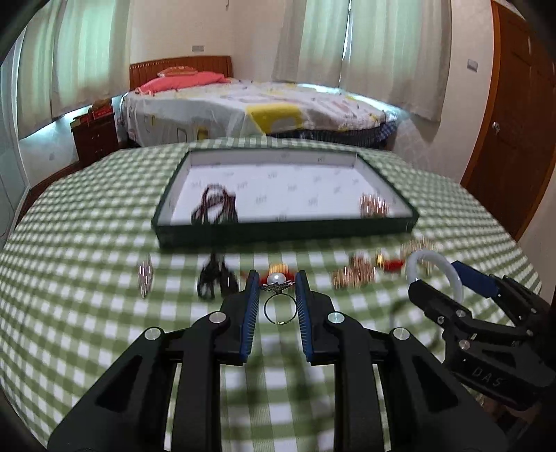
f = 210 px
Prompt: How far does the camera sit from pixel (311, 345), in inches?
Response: 2.6 in.

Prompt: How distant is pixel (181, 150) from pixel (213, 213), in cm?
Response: 26.7 cm.

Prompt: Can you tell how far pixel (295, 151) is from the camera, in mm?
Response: 384 mm.

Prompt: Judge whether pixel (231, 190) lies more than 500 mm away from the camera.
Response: Nope.

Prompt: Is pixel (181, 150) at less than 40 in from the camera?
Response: Yep.

